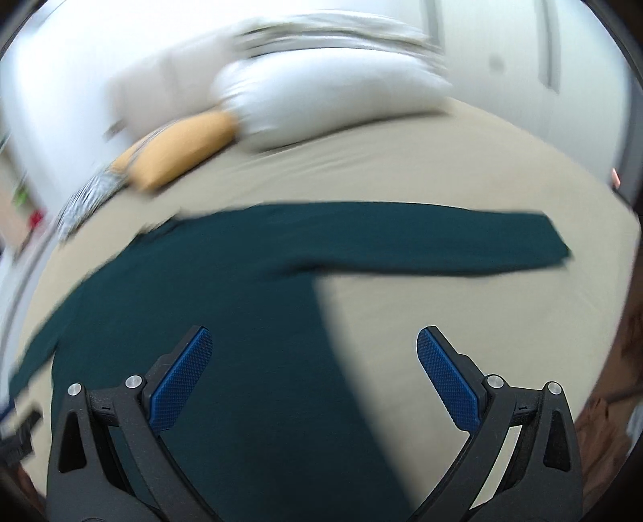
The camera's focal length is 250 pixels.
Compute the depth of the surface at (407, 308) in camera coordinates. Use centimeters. About 22.6 cm.
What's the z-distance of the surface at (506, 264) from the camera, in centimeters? About 23.3 cm.
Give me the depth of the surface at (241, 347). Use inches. Estimated at 8.8 in.
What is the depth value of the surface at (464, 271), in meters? About 0.241 m.
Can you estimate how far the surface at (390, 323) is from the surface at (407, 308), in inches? ~0.9 in
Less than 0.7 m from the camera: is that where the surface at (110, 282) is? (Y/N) Y
